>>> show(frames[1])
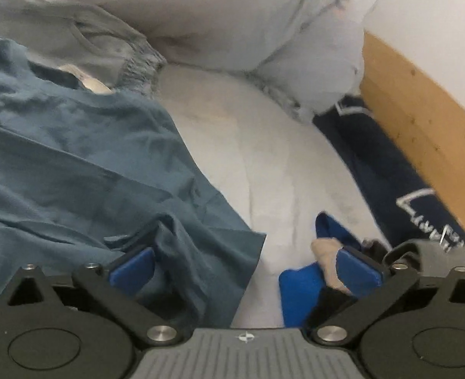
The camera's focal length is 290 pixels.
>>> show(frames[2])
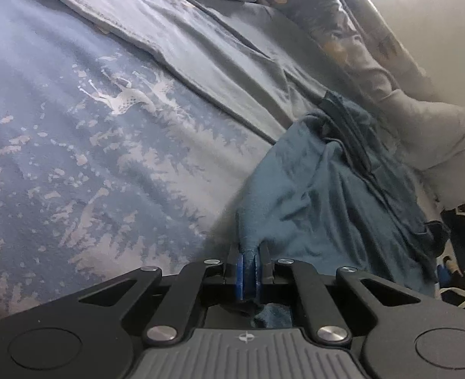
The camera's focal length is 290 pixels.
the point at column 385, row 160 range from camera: 57.0cm
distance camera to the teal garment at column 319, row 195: 30.9cm
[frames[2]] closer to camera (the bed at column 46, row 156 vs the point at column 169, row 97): The bed at column 46, row 156
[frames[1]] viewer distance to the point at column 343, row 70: 71.8cm
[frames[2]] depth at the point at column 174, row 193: 19.9cm
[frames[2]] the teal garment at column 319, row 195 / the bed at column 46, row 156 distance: 26.6cm
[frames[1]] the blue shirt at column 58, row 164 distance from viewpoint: 17.5cm
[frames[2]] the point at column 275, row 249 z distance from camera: 21.8cm
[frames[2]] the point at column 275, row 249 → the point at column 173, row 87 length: 17.7cm
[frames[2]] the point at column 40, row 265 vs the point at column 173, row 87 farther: The point at column 173, row 87
